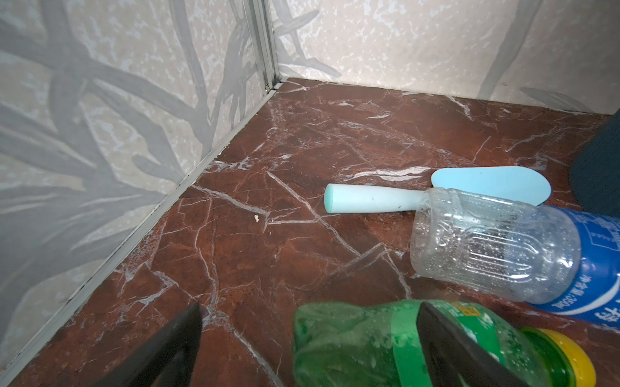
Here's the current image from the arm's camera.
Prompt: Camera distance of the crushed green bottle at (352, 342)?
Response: 0.100 m.

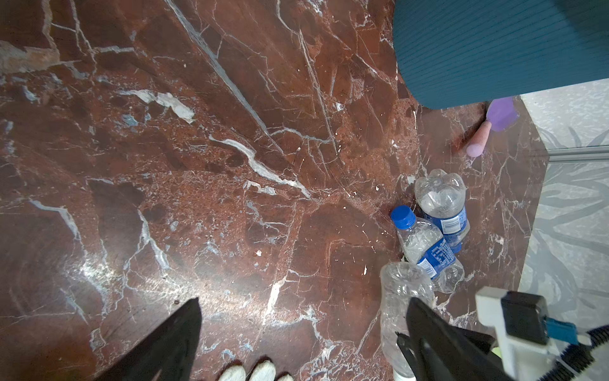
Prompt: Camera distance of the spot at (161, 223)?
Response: 0.192 m.

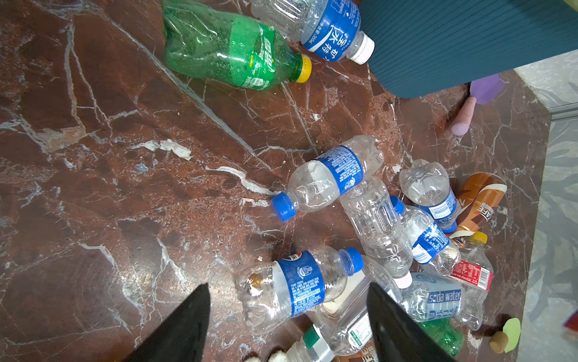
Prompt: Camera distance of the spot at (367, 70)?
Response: 0.326 m.

